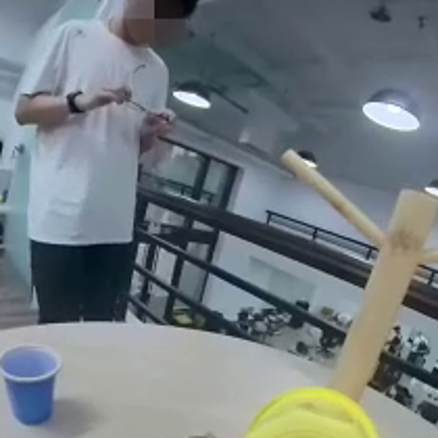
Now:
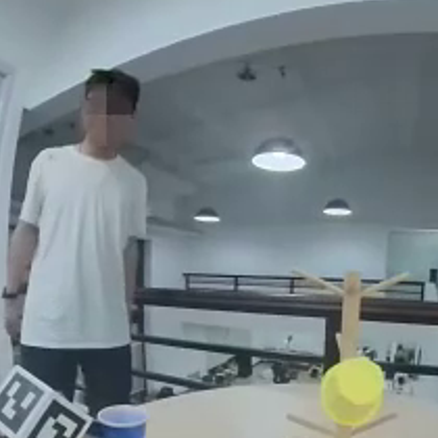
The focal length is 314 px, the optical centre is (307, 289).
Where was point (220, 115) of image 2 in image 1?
[342, 58]
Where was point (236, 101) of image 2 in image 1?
[364, 44]
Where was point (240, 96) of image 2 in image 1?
[369, 40]
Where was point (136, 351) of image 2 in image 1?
[199, 269]
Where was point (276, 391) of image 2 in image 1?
[288, 362]
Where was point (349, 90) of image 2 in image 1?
out of view
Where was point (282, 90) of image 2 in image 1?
[415, 46]
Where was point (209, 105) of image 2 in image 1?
[334, 44]
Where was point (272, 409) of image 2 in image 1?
[261, 384]
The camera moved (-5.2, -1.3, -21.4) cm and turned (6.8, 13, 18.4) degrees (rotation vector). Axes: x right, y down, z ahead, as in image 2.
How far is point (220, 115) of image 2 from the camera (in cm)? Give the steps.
Match in image 1: (342, 58)
Lens distortion: too large to triangulate
Depth by eye ≈ 397.0 cm
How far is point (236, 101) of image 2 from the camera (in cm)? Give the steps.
Match in image 1: (364, 44)
Lens distortion: too large to triangulate
Depth by eye ≈ 361.8 cm
